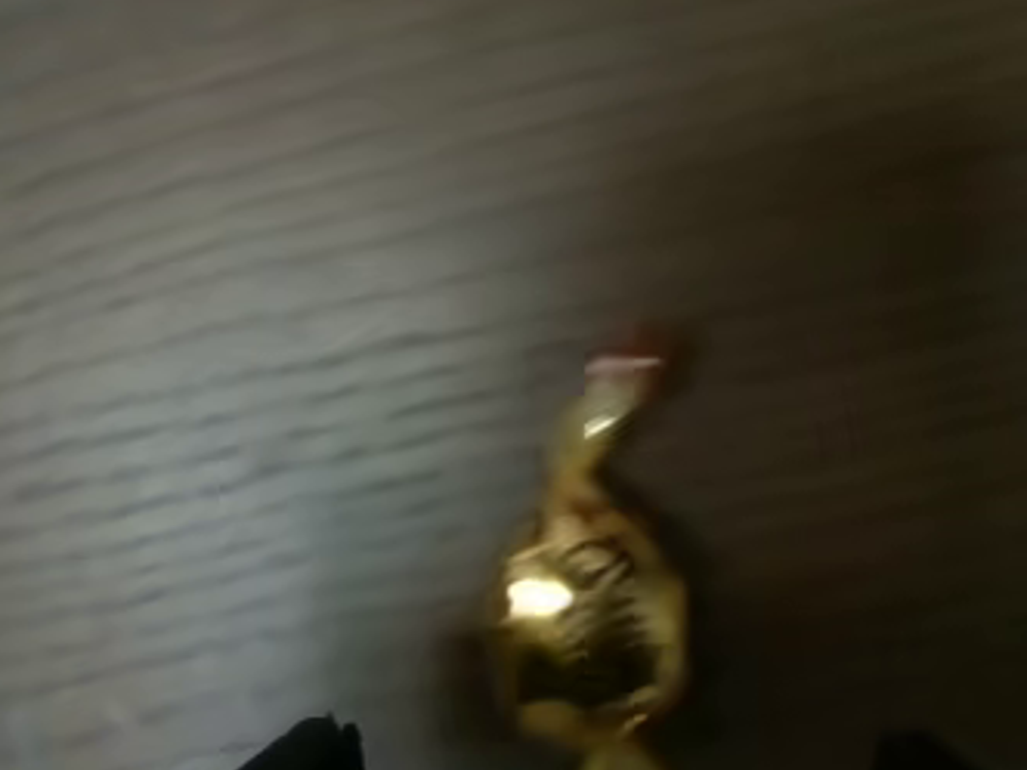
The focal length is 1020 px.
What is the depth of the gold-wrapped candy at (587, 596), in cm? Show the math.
Actual span ≈ 1.9 cm
Edge pixels: (502, 596), (685, 596)
Apparent span = 685 - 502 = 183 px
Depth = focal length · actual span / apparent span = 1020 · 1.9 / 183 = 10.6 cm
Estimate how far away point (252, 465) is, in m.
0.11
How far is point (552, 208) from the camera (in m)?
0.11
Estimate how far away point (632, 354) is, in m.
0.11
